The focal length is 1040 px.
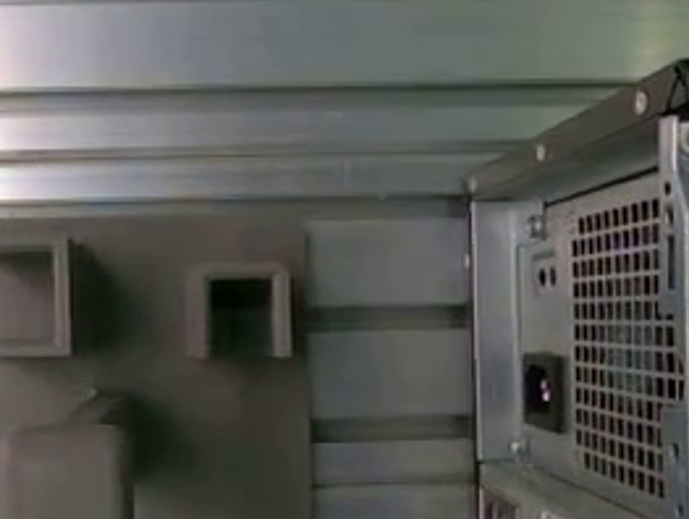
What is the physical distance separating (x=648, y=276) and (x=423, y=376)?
12.7 centimetres

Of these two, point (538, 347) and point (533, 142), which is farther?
point (538, 347)

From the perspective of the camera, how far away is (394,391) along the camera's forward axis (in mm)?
375

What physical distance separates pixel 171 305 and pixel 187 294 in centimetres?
3.7

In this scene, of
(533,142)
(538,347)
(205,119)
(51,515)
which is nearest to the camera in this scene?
(51,515)

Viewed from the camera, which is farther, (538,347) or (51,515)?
(538,347)

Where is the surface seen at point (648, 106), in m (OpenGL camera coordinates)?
(0.063, 0.032, -0.228)

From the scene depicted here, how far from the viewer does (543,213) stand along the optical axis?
0.345 metres

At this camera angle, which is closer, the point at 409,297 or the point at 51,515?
the point at 51,515

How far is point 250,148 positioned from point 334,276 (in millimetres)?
55

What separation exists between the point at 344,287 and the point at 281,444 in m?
0.061

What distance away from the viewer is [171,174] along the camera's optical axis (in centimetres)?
37.0

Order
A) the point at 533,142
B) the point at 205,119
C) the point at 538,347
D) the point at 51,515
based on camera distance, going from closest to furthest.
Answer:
the point at 51,515
the point at 533,142
the point at 538,347
the point at 205,119

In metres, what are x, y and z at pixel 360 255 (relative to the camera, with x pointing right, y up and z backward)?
(0.005, 0.001, -0.377)

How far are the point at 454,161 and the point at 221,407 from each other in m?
0.122

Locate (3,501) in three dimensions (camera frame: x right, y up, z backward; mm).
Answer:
(-74, -53, -216)

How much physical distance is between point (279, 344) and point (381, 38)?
0.408 ft

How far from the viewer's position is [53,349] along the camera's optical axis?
1.035 feet

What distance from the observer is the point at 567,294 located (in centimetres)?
32.4

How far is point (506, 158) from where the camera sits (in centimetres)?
33.2

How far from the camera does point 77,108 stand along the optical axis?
367mm

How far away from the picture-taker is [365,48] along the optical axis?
38.2cm

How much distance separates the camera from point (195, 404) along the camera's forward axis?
36.0 centimetres
